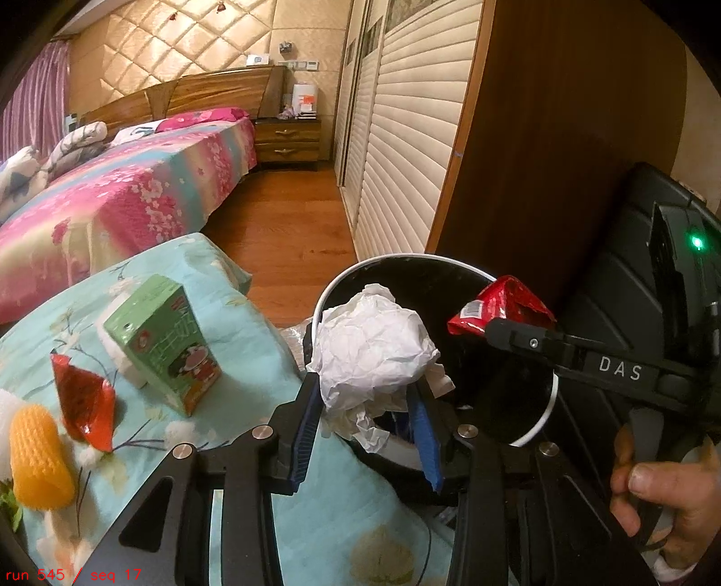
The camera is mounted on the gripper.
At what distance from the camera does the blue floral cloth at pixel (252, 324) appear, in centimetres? That's 21.8 centimetres.
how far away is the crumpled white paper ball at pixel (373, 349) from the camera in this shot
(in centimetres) Roughly 10.0 centimetres.
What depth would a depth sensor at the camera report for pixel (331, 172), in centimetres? 187.4 centimetres, roughly.
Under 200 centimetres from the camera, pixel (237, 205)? yes
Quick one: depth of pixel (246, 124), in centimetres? Maybe 142.8 centimetres.
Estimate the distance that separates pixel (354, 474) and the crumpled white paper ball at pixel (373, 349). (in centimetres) About 9.5 centimetres apart.
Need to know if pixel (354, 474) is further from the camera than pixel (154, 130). no
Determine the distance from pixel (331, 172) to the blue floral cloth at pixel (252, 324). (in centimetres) About 193.7 centimetres.
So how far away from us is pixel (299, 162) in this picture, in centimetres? 180.3 centimetres, roughly.
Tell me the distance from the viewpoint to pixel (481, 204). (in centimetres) It's 32.9 centimetres away.
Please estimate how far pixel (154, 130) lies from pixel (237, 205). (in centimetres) Close to 92.7 centimetres.
